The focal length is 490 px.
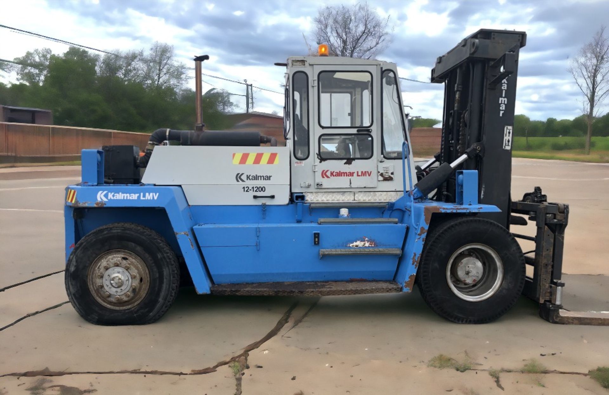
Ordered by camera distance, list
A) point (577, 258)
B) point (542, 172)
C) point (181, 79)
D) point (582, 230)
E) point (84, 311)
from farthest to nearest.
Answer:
point (181, 79) → point (542, 172) → point (582, 230) → point (577, 258) → point (84, 311)

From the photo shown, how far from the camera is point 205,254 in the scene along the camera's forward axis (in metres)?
4.97

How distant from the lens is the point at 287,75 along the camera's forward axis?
5293 mm

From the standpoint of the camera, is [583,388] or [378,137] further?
[378,137]

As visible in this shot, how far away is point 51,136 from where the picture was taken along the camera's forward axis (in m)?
25.0

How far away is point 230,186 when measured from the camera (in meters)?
5.13

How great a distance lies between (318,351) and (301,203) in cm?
156

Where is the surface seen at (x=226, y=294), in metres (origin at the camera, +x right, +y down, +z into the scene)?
(-0.82, 1.02, 5.19)

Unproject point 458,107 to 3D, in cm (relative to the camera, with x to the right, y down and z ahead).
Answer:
(181, -105, 579)

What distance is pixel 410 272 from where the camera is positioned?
4875 millimetres

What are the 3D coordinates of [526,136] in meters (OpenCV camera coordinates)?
(20.47, -5.61, 45.62)

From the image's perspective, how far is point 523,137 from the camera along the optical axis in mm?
45750

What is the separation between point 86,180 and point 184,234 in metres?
1.19

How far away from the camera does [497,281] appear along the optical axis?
498 centimetres

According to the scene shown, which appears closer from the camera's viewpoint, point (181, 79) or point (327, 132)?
point (327, 132)

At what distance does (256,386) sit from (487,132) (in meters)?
3.61

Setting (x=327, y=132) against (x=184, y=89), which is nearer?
(x=327, y=132)

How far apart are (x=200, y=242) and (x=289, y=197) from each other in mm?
1023

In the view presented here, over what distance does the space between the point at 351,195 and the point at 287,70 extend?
151 centimetres

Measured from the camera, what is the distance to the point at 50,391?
3576mm

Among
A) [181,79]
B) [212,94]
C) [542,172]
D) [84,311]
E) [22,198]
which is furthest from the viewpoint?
[181,79]

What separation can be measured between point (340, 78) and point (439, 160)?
2.00 meters

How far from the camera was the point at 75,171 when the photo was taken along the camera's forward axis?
23094 millimetres
